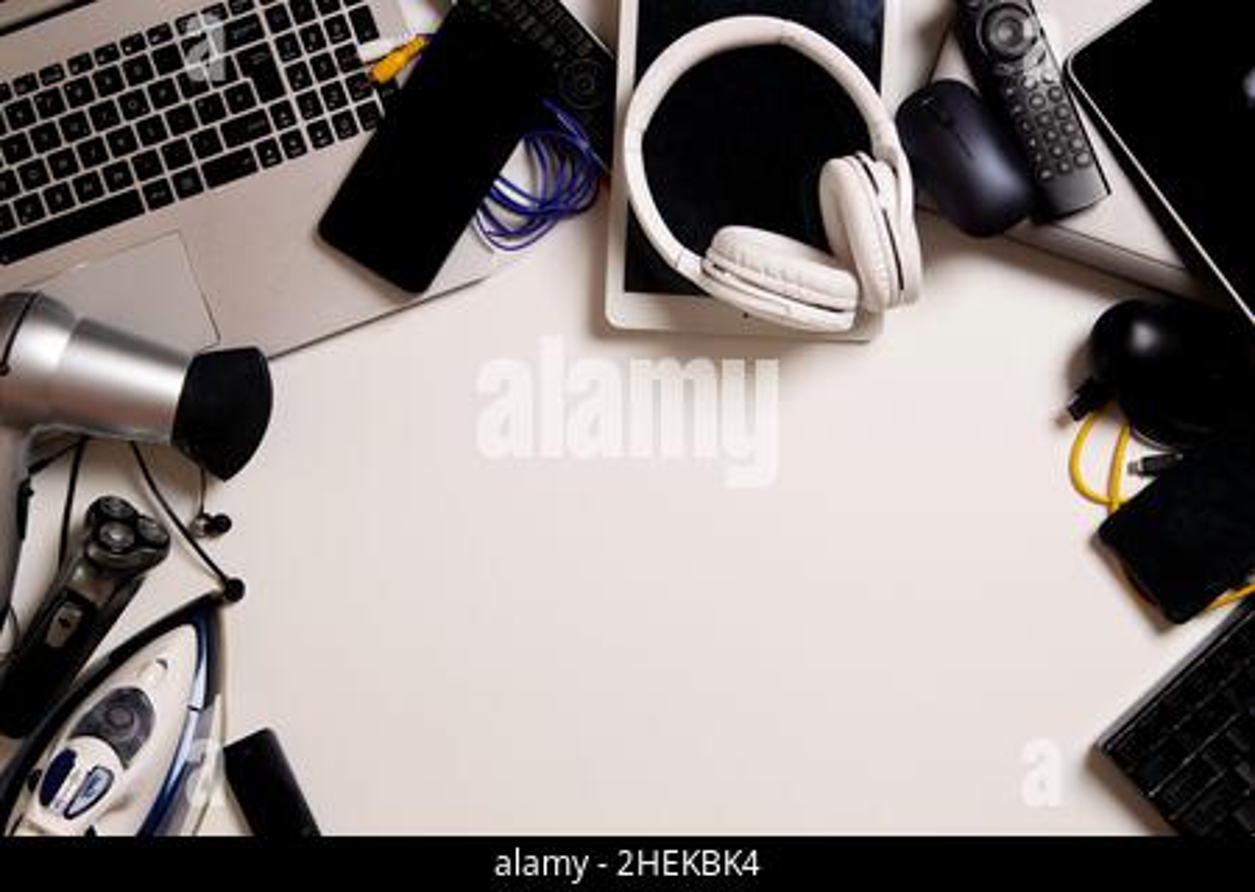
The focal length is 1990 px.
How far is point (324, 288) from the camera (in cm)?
116.5
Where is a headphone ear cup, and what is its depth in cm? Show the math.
Location: (782, 268)
Edges: (712, 243), (857, 294)
Span in pixels = √((857 − 712)² + (294 − 243)²) = 154 px
Real span ≈ 8.5 cm
Distance = focal length × real span ÷ span in pixels = 1990 × 8.5 ÷ 154 = 109.8 cm
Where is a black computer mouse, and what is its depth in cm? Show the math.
Location: (966, 160)
Edges: (921, 90), (1010, 227)
Span in pixels = √((1010 − 921)² + (227 − 90)²) = 163 px
Real span ≈ 9.1 cm
Distance = focal length × real span ÷ span in pixels = 1990 × 9.1 ÷ 163 = 111.1 cm
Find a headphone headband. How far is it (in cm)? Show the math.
Location: (723, 45)
Edges: (623, 163), (852, 59)
Span in pixels = √((852 − 623)² + (163 − 59)²) = 252 px
Real span ≈ 14.1 cm
Distance = focal length × real span ÷ span in pixels = 1990 × 14.1 ÷ 252 = 111.3 cm
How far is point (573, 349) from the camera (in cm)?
118.4
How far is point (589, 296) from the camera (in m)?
1.18
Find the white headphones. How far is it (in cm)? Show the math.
Location: (843, 202)
Edges: (676, 43), (877, 310)
Span in pixels = √((877 − 676)² + (310 − 43)²) = 334 px
Real span ≈ 18.5 cm
Distance = focal length × real span ÷ span in pixels = 1990 × 18.5 ÷ 334 = 110.2 cm
